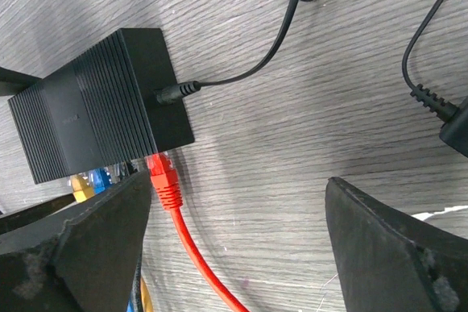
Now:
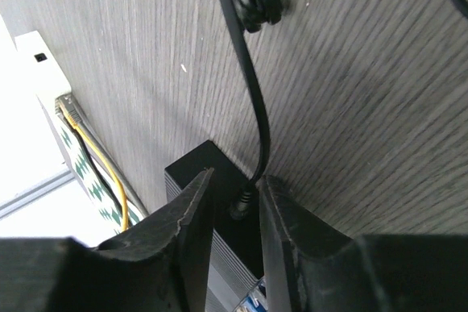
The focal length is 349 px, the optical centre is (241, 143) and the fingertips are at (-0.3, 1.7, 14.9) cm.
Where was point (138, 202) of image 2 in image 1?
out of view
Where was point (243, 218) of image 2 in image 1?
[166, 103]
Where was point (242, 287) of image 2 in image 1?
[120, 156]
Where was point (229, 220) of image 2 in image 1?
[154, 99]
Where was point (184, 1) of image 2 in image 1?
out of view
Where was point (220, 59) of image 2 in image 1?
out of view
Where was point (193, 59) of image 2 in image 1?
out of view
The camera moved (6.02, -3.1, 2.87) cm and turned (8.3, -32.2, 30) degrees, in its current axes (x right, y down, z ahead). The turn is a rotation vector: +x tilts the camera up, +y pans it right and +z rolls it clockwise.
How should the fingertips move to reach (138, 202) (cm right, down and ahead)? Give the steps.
In image 1: out of view, so can't triangulate
Estimated depth ≈ 38.4 cm
Right of the camera = (x − centre x) × depth ÷ focal length = (138 − 241) × 38.4 ÷ 349 = -11.3 cm
Down from the camera = (y − centre y) × depth ÷ focal length = (202 − 143) × 38.4 ÷ 349 = 6.5 cm
From the fingertips = (right, down, depth) − fingertips = (-11.3, 6.5, 38.4) − (-0.3, 1.7, 14.9) = (-11.0, 4.8, 23.5) cm
Between the fingers? no
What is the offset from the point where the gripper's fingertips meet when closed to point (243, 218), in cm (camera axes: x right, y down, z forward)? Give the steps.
In image 1: (166, 103)
Lens distortion: small
With the camera's turn undone = (166, 103) rotated by (-8.3, 32.2, -30) degrees = (362, 144)
Parallax in x = 362 − 243 = 119 px
Pixels from centre = 362 − 241 = 121 px
Depth = (focal length × move right − pixels from centre × move ahead) ÷ parallax = (349 × 6.02 − 121 × 2.87) ÷ 119 = (2100.98 − 347.27) ÷ 119 = 1753.71 ÷ 119 = 14.7 cm
Right of the camera = (x − centre x) × depth ÷ focal length = (243 − 241) × 14.7 ÷ 349 = 0.1 cm
Down from the camera = (y − centre y) × depth ÷ focal length = (218 − 143) × 14.7 ÷ 349 = 3.2 cm
From the fingertips = (right, down, depth) − fingertips = (0.1, 3.2, 14.7) − (-0.3, 1.7, 14.9) = (0.4, 1.5, -0.2) cm
Between the fingers? yes
